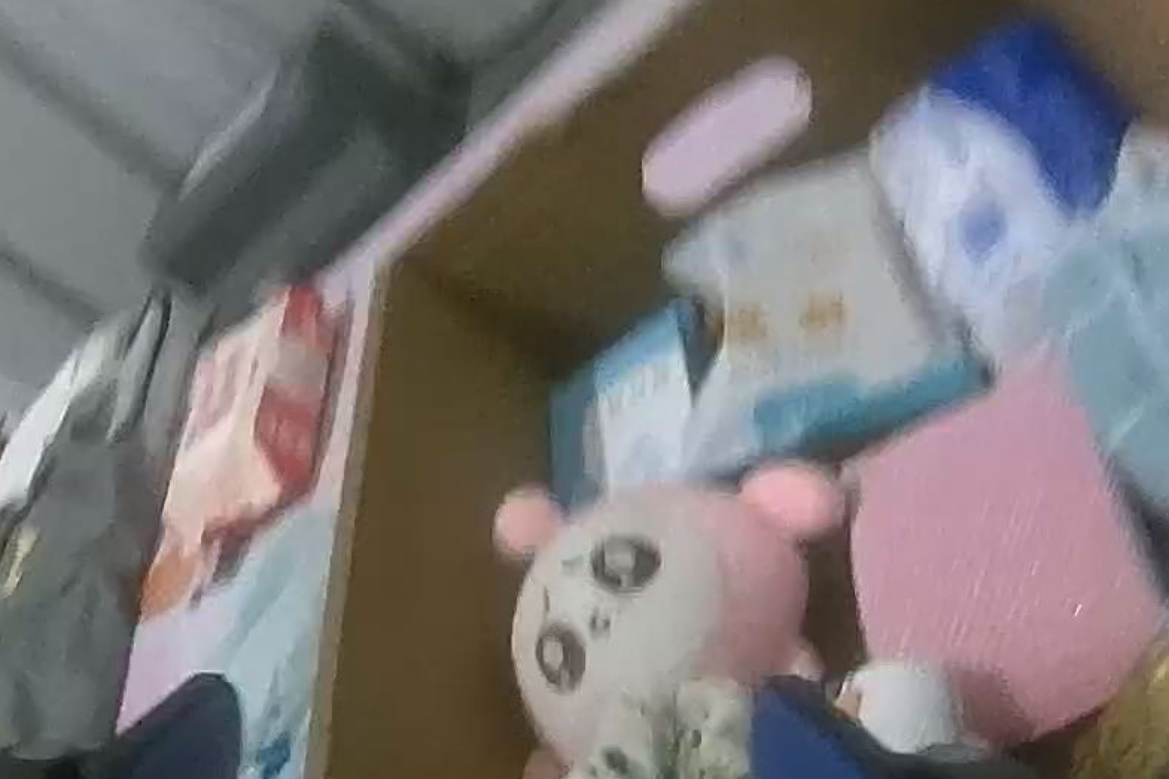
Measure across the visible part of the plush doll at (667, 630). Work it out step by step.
Actual size ~ 8.8 cm
Opposite edges: (512, 649), (802, 614)
Size in the image = sqrt((802 - 512)**2 + (649 - 614)**2) = 292 px
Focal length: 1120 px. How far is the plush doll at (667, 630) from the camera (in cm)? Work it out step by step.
Depth = focal length * actual size / size in the image = 1120 * 8.8 / 292 = 33.8 cm
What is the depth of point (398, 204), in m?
2.18
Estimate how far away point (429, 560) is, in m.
0.38
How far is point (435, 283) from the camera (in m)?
0.48
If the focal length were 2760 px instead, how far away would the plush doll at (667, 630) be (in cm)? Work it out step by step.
Depth = focal length * actual size / size in the image = 2760 * 8.8 / 292 = 83.2 cm
